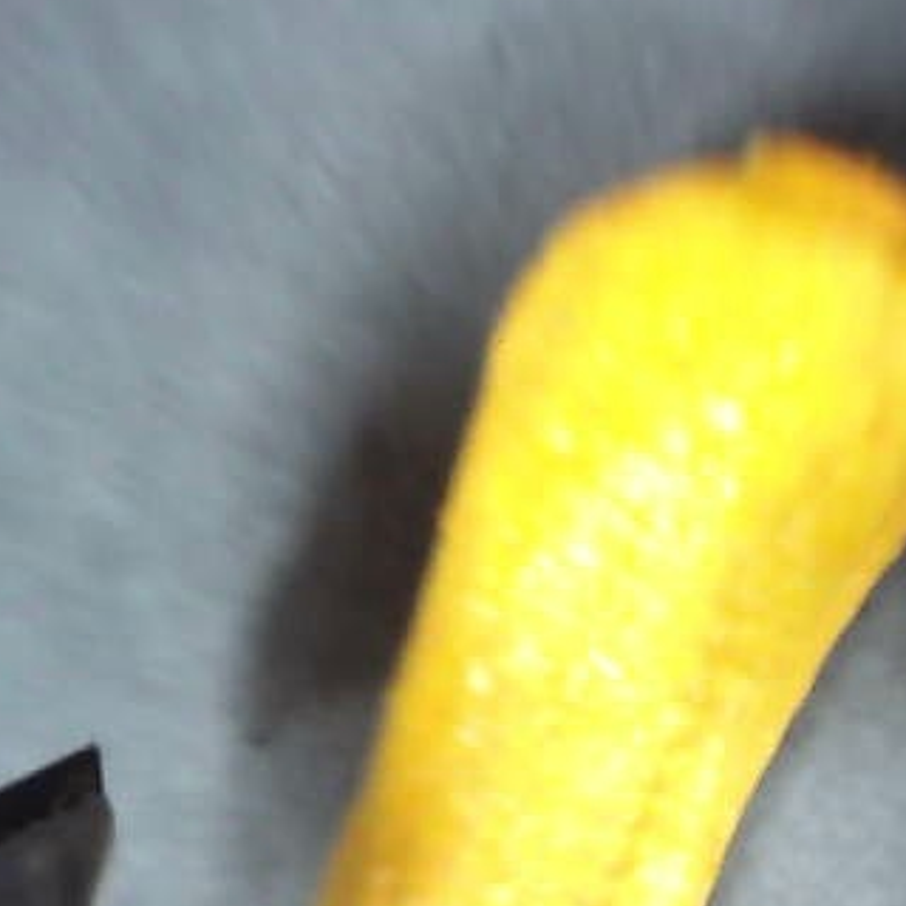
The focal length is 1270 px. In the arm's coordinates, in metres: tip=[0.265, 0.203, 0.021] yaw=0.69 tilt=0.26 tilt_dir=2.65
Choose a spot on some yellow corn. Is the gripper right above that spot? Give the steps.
Yellow corn: pixel (629, 717)
Going straight down, the gripper lands at: (564, 786)
Error right in the image ≈ 0.007 m
Error up in the image ≈ 0.011 m
Image right, in the arm's axes = (cos(yaw), sin(yaw)) = (cos(0.69), sin(0.69)) = (0.771, 0.637)
Image up, in the arm's axes = (-sin(yaw), cos(yaw)) = (-0.637, 0.771)
Move = error right × image right + error up × image up = 0.007 × (0.771, 0.637) + 0.011 × (-0.637, 0.771) = (-0.002, 0.013) m
Goal = tip + move = (0.265, 0.203) + (-0.002, 0.013) = (0.263, 0.216) m
Length of the move = √((-0.002)² + 0.013²) = 0.013 m
Lined up (within 0.02 m)? 0.013 < 0.02, so yes
